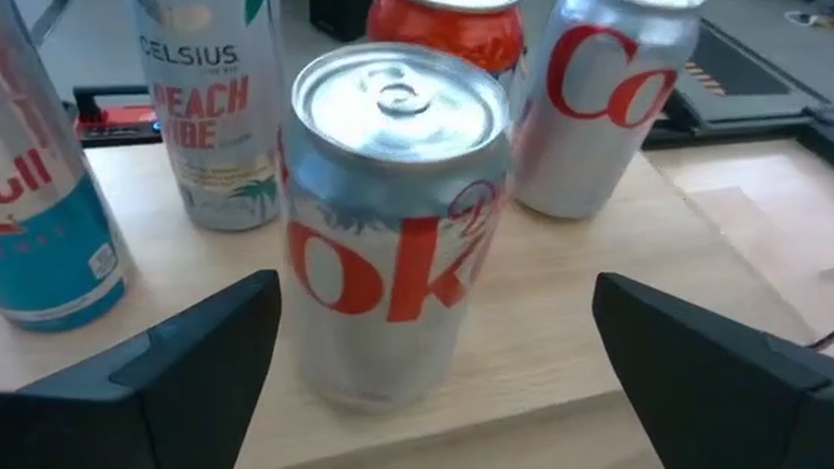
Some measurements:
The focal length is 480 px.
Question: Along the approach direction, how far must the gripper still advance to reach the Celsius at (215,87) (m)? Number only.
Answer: 0.092

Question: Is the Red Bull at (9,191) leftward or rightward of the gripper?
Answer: left

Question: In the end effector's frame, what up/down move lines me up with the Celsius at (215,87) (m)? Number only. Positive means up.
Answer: 0.037

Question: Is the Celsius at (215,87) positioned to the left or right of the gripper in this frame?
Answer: left

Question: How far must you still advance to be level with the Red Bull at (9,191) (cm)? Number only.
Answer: 4.2

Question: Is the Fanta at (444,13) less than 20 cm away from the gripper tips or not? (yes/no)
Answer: yes

